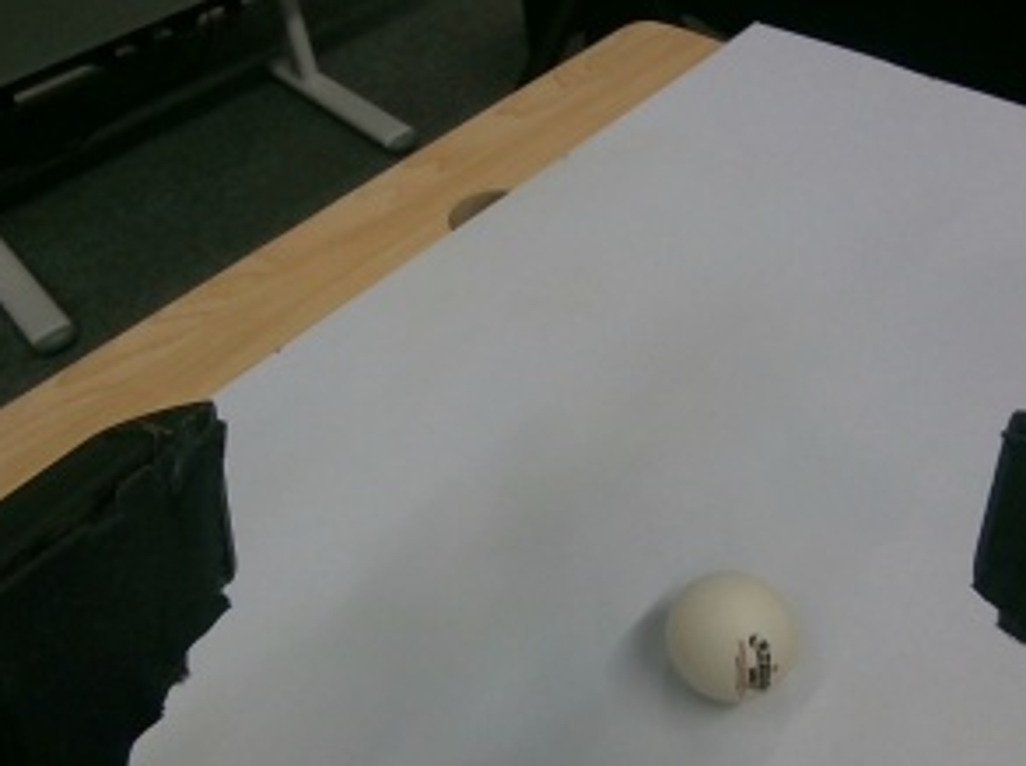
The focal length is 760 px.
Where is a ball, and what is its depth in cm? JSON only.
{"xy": [733, 634], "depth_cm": 22.4}
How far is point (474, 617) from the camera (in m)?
0.27
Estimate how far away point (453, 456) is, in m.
0.32
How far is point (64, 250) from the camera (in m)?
1.43
